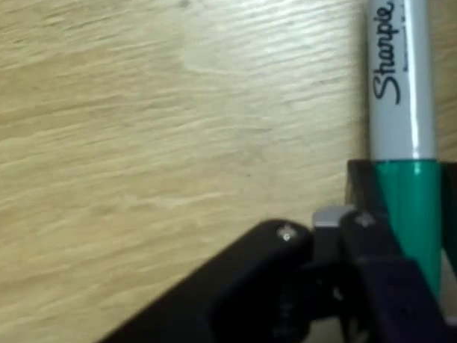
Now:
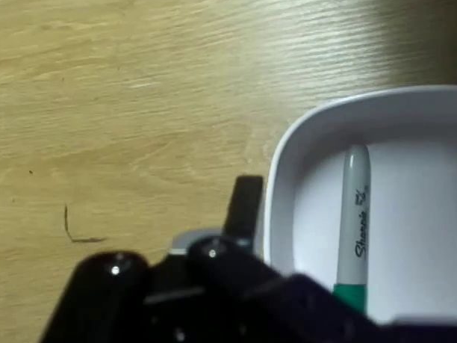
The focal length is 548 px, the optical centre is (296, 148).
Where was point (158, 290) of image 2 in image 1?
on the gripper
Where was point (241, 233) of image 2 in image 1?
on the gripper
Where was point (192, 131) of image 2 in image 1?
out of view
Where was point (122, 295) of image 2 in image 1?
on the gripper
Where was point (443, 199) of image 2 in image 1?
out of view
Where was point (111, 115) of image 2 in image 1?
hidden
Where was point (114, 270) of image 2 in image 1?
on the gripper
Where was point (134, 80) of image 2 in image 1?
hidden
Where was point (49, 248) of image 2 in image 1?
out of view
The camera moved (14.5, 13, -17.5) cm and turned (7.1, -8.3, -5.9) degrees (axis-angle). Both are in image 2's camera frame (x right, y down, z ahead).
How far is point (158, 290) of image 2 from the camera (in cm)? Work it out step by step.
In image 1: it moves with the camera, so can't triangulate
Depth by eye ≈ 11.0 cm
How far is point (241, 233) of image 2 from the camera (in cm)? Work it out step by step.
In image 1: it moves with the camera, so can't triangulate
Depth by eye ≈ 12.6 cm
